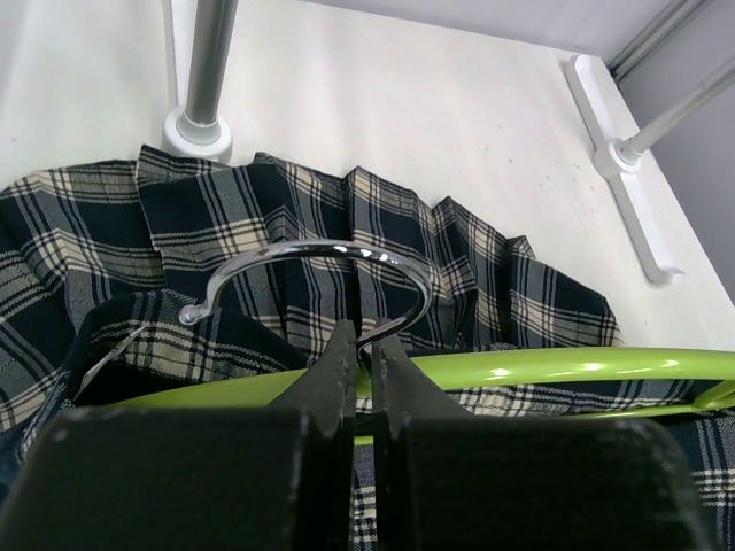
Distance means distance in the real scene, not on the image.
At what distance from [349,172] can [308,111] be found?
8.7 cm

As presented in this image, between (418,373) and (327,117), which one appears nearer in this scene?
(418,373)

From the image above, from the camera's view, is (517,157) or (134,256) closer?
(134,256)

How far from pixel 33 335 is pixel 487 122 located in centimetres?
50.7

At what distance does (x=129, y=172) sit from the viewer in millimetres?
354

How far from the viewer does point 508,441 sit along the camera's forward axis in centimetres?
3.6

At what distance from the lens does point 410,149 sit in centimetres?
49.9

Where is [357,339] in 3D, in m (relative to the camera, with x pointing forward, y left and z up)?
(0.128, 0.005, -0.019)

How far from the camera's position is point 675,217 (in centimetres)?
64.0

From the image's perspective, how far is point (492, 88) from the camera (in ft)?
1.987

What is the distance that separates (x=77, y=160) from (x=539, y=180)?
47.8 centimetres

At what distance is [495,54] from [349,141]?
0.307 m

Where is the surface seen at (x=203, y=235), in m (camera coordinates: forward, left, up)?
(0.344, 0.127, 0.025)

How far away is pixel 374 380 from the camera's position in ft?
0.324

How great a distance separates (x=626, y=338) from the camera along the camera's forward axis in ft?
1.641

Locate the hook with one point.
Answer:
(312, 248)

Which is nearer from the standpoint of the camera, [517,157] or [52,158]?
[52,158]

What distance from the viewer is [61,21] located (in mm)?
402
